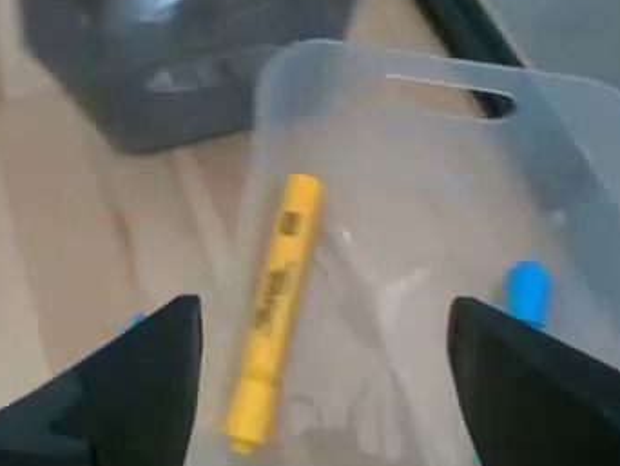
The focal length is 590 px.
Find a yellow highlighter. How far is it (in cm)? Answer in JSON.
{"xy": [296, 222], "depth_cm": 26.1}
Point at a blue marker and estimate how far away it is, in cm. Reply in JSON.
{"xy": [526, 285], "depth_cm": 24.9}
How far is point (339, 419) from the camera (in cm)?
25.0
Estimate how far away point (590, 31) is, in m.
1.332
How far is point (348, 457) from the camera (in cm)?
24.4
